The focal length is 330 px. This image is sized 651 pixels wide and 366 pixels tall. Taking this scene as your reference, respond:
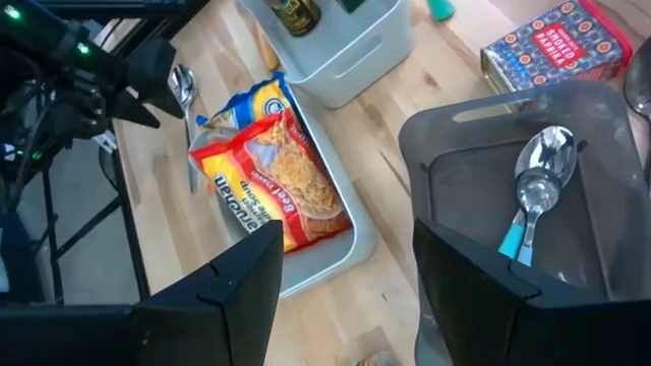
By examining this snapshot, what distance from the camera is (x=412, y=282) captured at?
306mm

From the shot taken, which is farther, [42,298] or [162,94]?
[42,298]

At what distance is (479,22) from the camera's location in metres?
0.33

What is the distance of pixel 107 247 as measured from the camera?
186.1 cm

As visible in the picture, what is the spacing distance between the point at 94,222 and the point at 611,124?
2.36m

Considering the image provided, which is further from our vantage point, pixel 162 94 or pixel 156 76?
pixel 162 94

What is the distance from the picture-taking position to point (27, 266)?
2055 millimetres

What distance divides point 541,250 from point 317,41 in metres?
0.33

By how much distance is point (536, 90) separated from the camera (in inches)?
9.84

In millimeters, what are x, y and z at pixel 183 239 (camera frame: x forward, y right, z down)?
(446, -189, 78)

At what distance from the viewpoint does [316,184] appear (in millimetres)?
298

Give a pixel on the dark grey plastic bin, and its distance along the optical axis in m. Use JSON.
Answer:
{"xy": [600, 132], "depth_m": 0.266}

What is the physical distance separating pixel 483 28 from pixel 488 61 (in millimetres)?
70

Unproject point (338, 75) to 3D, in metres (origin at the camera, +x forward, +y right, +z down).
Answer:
(0.327, 0.014, -0.105)

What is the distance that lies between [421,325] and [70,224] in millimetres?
2479

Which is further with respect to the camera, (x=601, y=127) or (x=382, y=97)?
(x=382, y=97)

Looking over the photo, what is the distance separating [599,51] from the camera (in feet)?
0.79

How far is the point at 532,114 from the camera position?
0.27 metres
